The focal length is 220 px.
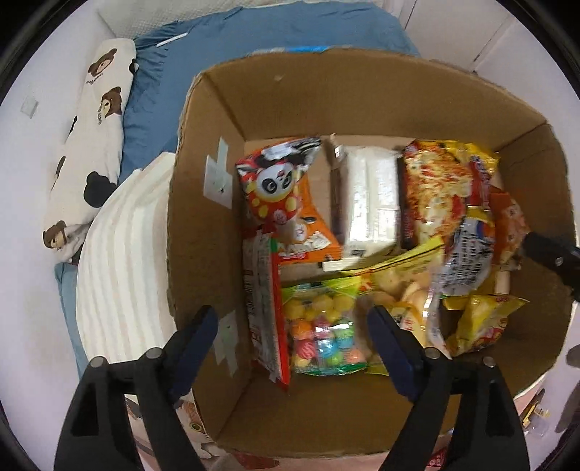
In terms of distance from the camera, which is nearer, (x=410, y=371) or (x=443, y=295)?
(x=410, y=371)

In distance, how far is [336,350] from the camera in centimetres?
17.2

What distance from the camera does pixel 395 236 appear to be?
0.552ft

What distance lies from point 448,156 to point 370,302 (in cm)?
15.4

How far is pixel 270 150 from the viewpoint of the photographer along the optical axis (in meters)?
0.173

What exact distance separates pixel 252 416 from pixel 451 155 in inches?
11.09

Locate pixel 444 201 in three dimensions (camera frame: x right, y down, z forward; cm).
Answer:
(13.3, -3.8, 15.7)

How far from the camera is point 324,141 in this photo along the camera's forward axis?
0.662ft

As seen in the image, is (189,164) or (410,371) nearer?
(410,371)

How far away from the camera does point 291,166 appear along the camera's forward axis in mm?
163

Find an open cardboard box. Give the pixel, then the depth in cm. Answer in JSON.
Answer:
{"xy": [203, 202], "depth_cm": 13.6}

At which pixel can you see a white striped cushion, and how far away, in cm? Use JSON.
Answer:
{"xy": [119, 261], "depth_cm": 20.1}

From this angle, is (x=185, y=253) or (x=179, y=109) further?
(x=179, y=109)

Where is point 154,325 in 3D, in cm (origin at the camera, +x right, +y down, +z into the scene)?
(-15.0, 8.7, 20.2)

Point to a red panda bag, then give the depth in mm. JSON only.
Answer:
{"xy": [279, 185], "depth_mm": 167}

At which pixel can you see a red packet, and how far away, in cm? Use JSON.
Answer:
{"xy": [263, 307], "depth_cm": 17.0}

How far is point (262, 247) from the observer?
0.168 metres

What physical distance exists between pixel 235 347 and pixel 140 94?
1020mm

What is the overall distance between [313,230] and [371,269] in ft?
0.193

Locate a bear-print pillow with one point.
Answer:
[90, 145]

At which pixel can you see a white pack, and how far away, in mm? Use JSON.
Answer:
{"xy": [370, 199], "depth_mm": 168}

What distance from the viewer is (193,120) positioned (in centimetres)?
11.3

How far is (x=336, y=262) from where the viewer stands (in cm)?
18.6
